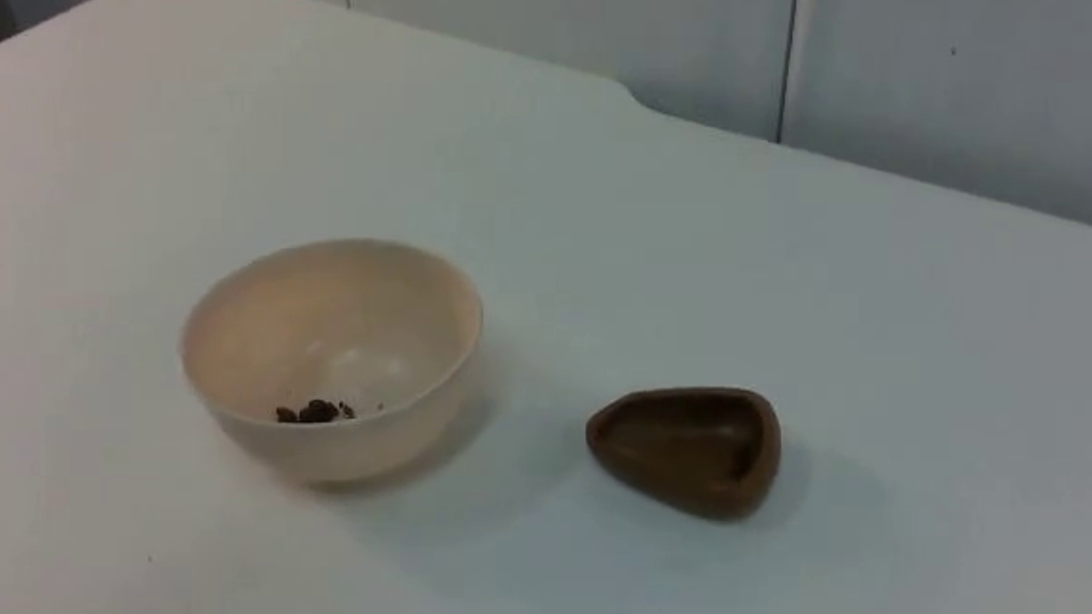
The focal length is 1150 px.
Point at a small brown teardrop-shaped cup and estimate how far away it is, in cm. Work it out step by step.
Location: (696, 450)
Opposite edges: (594, 453), (780, 453)
Apparent span = 780 - 594 = 186 px
Real span ~ 8.9 cm
Depth = focal length * real span / apparent span = 1150 * 8.9 / 186 = 55.0 cm
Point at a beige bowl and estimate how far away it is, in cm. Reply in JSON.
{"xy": [363, 323], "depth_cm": 62.7}
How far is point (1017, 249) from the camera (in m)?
0.71
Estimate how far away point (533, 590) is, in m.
0.52
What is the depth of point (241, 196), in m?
0.78
